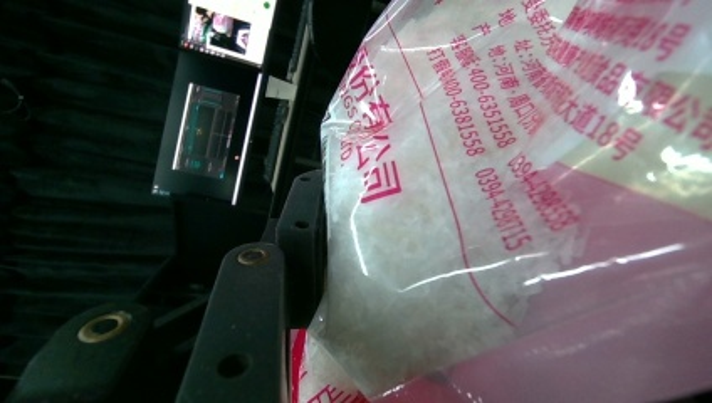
The surface at 224,103 is at a depth of 164 centimeters.
Relative to the camera, the surface at 62,121 sits at a depth of 182 centimeters.
The camera is separated from the surface at 219,239 by 185 centimeters.
Measured in 3D, the distance from the surface at 17,101 to the surface at 12,150 is 25 centimeters.
From the lens, the surface at 94,66 is about 179 centimeters away.
From the lens, the surface at 313,66 is about 124 centimeters away.
